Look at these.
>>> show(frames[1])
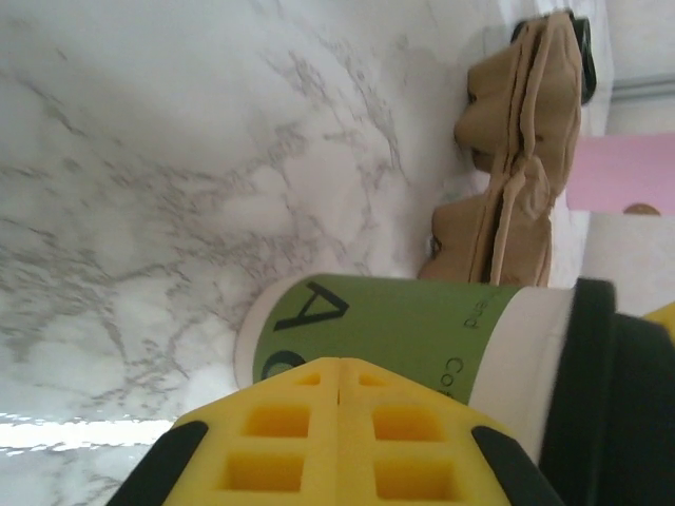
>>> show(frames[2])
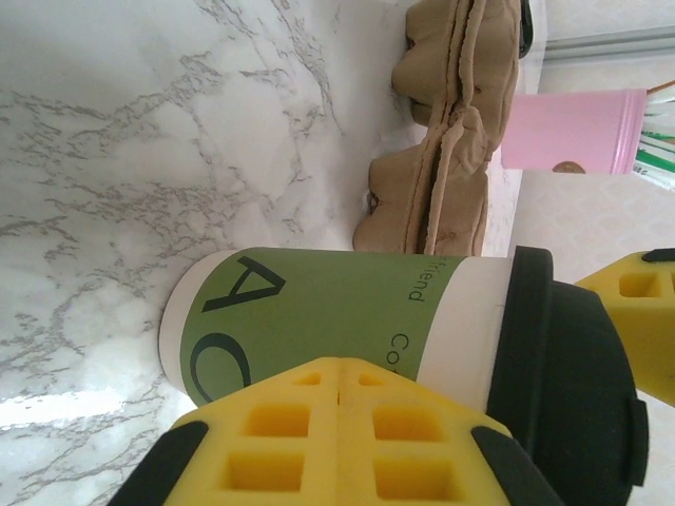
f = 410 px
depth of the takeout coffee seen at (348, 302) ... 10.6 centimeters
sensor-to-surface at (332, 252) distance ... 13.2 centimeters
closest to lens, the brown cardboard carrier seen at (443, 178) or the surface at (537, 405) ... the surface at (537, 405)
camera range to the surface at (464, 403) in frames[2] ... 8.2 centimeters
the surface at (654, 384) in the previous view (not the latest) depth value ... 8.5 centimeters
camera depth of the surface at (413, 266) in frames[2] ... 10.9 centimeters
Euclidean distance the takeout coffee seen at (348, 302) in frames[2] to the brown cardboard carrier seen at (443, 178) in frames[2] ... 12.5 centimeters
